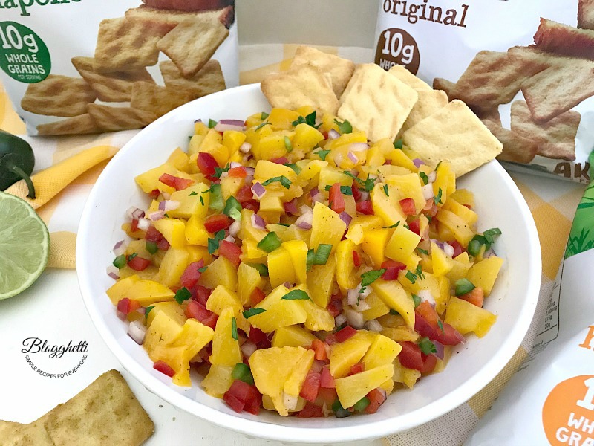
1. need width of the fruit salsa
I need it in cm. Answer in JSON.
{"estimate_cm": 19.5}
